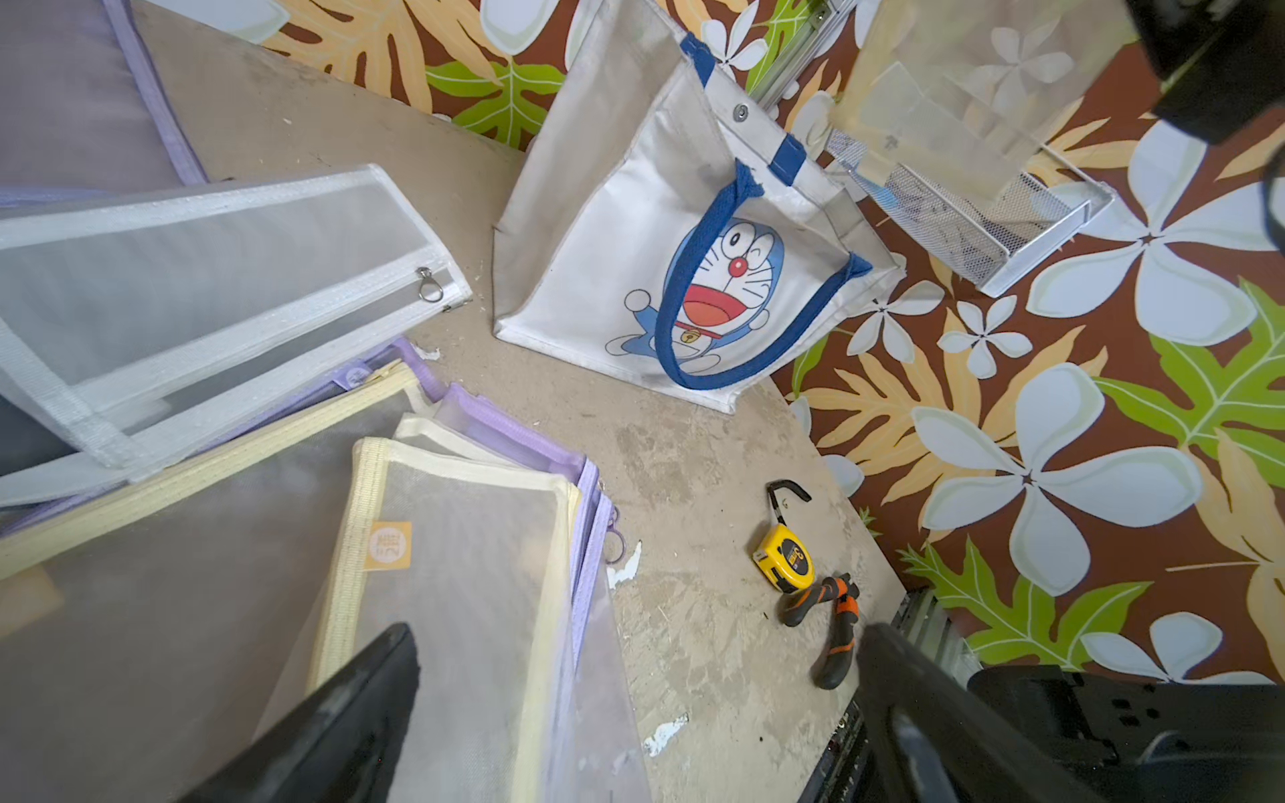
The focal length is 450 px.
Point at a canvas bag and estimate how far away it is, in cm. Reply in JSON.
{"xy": [610, 279], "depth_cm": 36.8}
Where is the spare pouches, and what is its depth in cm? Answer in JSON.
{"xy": [452, 557], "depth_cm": 22.2}
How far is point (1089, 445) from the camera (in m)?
0.53
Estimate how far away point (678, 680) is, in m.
0.31
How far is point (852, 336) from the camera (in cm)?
69.9
